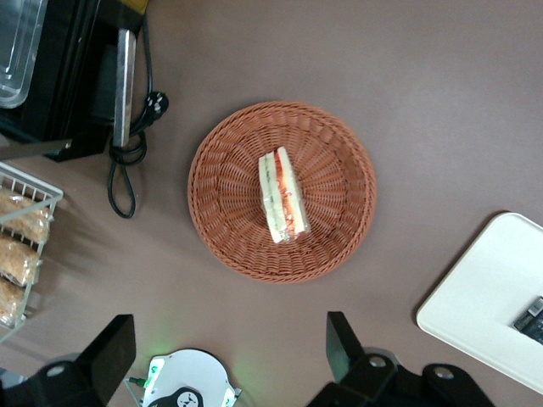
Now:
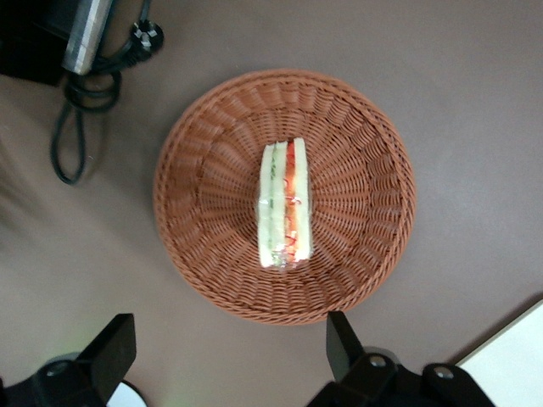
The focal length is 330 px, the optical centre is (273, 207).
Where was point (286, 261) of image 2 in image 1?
[289, 236]
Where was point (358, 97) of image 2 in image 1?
[314, 110]
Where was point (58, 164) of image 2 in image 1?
[116, 207]
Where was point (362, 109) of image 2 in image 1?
[319, 118]
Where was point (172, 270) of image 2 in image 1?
[215, 262]
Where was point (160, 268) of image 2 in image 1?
[207, 262]
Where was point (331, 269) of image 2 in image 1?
[329, 233]
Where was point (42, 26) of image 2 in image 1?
[92, 120]
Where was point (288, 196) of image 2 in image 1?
[281, 191]
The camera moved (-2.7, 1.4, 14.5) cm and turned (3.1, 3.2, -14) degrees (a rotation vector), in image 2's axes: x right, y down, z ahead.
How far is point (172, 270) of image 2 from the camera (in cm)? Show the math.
Match in image 1: (215, 262)
Lens distortion: small
With the camera's turn undone = (215, 262) rotated by (-3.1, -3.2, 14) degrees = (181, 263)
Shift in x = 181 - 172 = 9 px, too small to triangulate
Depth ≈ 45.6 cm
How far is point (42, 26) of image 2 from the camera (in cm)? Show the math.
Match in image 1: (92, 120)
Lens distortion: small
With the camera's turn undone = (92, 120) rotated by (-3.1, -3.2, 14) degrees = (96, 93)
Shift in y = 93 - 26 = 67 px
Pixels from centre = 93 - 207 = -114 px
Depth = (focal length × move down - pixels from centre × move ahead) / shift = (330 × 1.4 - (-114) × 14.5) / 67 = (462 - (-1653)) / 67 = 2115 / 67 = 31.6 cm
